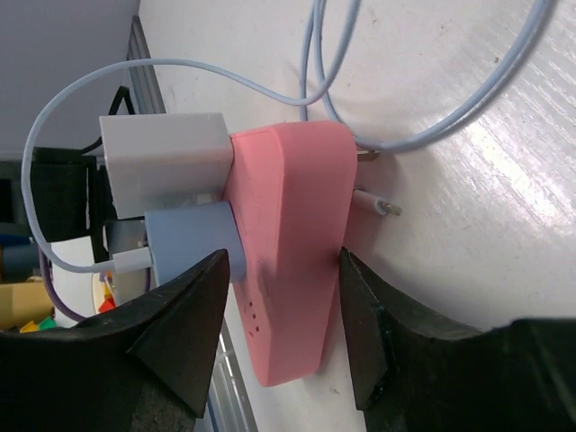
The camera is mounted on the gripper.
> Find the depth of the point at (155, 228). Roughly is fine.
Depth: 7 inches.
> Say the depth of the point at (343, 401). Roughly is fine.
Around 7 inches.
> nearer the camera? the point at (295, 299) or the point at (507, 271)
Pretty sure it's the point at (507, 271).
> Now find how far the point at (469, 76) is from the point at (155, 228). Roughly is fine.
~6 inches
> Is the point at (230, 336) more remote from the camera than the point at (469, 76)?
yes
